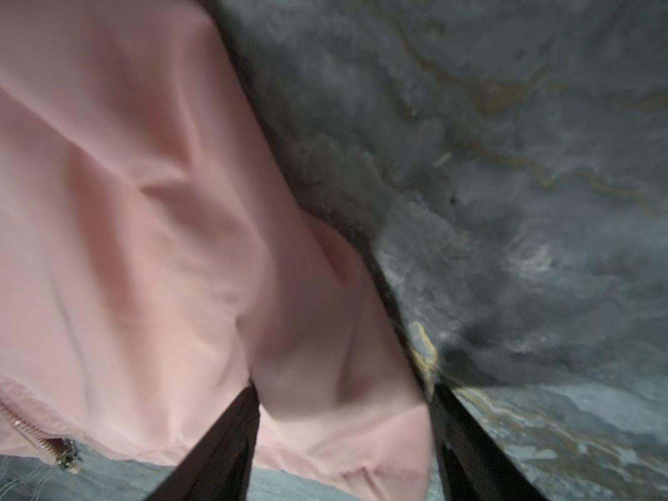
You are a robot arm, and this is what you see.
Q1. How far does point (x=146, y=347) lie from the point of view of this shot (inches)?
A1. about 4.5 inches

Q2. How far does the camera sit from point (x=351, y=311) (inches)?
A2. about 3.5 inches

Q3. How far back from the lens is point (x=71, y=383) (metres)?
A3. about 0.147 metres

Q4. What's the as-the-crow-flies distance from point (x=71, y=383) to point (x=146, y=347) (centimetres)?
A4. about 7.1 centimetres

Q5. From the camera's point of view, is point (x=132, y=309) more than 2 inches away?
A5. yes

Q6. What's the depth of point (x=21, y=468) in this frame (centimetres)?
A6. about 35.6 centimetres

